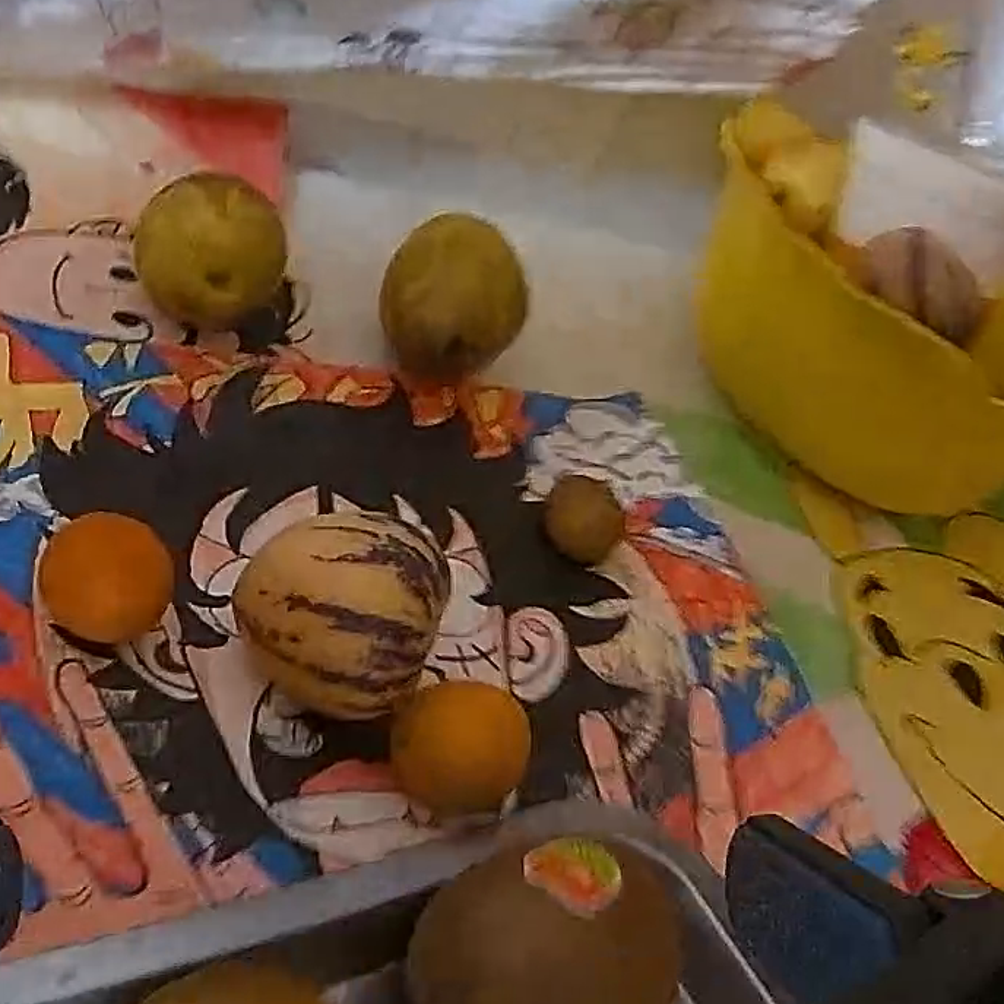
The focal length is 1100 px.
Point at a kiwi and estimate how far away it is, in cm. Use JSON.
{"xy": [542, 972], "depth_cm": 19.8}
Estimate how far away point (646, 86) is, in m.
0.44
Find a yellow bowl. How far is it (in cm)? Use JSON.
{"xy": [873, 398], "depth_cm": 37.3}
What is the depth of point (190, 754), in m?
0.26
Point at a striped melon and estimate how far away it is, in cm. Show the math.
Pixel: (344, 614)
Edges: (234, 587), (436, 638)
Apparent span = √((436 − 234)² + (638 − 587)²) = 208 px
Physical span ≈ 5.0 cm
Depth = focal length × physical span / apparent span = 1100 × 5.0 / 208 = 26.4 cm
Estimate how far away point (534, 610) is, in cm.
33.0
